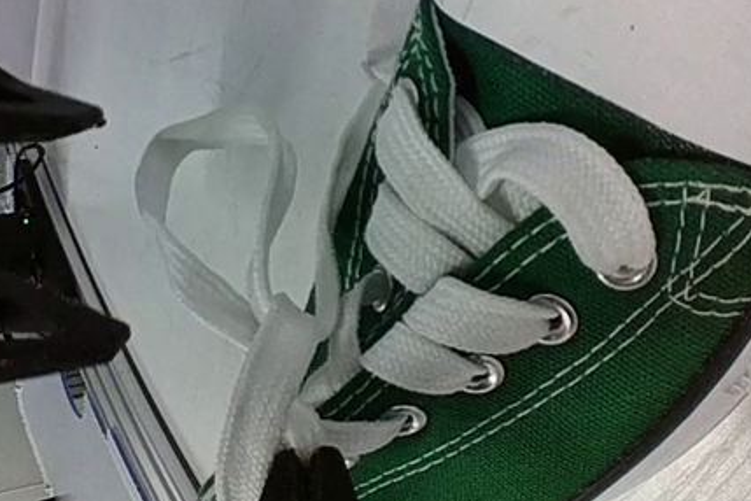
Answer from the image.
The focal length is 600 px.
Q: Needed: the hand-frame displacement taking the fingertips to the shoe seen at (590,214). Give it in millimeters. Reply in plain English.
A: I'd say 35 mm to the right, 49 mm up and 2 mm forward.
